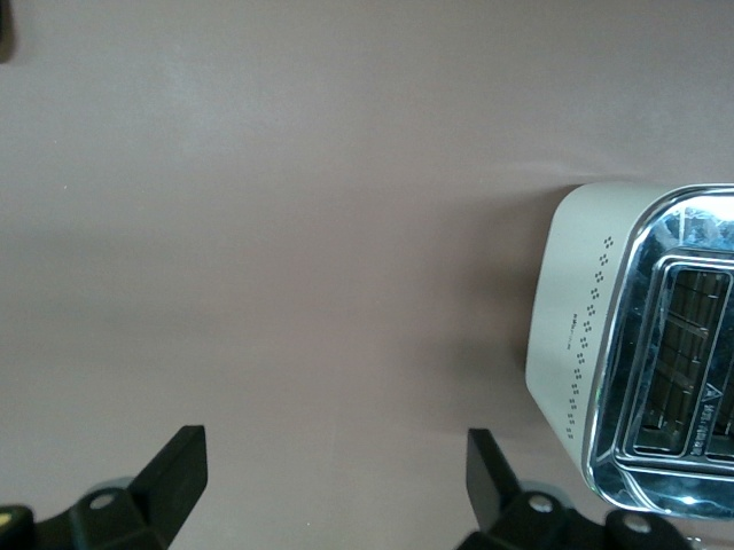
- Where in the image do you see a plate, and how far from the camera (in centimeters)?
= not in frame
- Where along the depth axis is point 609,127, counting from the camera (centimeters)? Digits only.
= 44.2
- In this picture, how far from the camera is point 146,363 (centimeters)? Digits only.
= 52.5
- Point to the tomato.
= not visible
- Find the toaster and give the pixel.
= 574,332
